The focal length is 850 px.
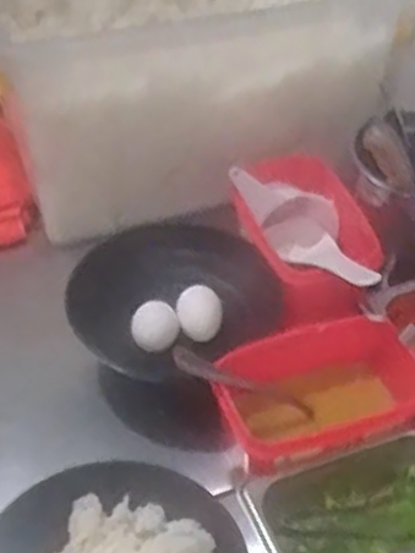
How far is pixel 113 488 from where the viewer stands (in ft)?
2.004

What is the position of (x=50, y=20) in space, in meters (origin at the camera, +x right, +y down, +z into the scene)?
(-0.169, -0.274, 0.956)

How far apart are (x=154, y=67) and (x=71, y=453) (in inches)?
13.53

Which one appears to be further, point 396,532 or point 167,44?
point 167,44

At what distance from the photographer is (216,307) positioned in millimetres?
776

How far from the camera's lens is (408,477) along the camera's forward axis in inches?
25.60

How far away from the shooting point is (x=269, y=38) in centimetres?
77.7

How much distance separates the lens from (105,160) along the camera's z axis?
841 millimetres

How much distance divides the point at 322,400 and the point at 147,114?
0.311 metres

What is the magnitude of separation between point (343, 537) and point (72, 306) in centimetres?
31.4

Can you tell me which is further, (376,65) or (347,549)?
(376,65)

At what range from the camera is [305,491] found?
2.041ft

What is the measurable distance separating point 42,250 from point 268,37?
12.19 inches

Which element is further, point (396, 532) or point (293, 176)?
point (293, 176)

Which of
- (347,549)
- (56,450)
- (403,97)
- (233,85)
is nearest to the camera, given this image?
(347,549)

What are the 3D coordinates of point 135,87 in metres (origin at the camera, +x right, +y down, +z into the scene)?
(-0.064, -0.167, 0.785)

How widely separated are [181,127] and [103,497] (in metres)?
0.371

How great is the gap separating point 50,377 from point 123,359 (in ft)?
0.215

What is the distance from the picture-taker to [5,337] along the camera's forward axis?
79.6cm

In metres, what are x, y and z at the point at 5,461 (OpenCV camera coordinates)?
(-0.165, 0.152, 0.682)

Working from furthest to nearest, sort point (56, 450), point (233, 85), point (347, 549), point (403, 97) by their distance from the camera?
point (403, 97) > point (233, 85) > point (56, 450) > point (347, 549)

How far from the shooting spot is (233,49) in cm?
77.1

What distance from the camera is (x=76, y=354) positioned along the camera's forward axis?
751 mm
